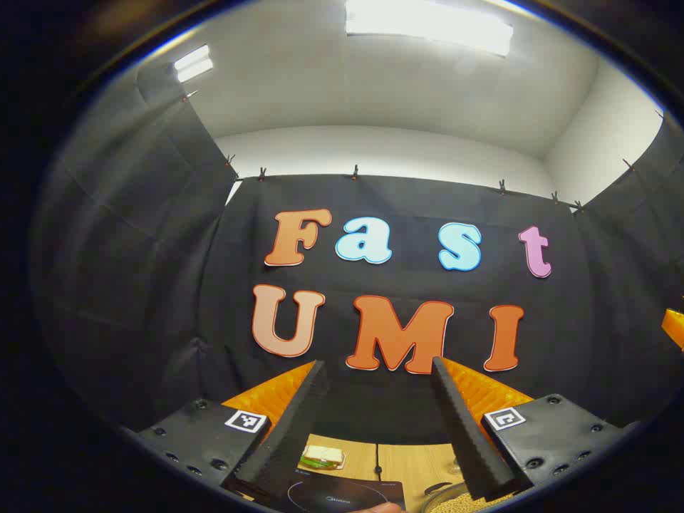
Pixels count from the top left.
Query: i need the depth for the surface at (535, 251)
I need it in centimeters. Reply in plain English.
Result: It's about 71.3 cm away.
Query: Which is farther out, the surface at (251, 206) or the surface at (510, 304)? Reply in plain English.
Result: Farther: the surface at (251, 206)
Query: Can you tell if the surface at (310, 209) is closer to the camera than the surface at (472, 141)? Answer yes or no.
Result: yes
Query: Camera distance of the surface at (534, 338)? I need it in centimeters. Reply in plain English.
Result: Looks like 57.3 cm.
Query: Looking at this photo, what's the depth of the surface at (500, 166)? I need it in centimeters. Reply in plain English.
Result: Roughly 169.9 cm.
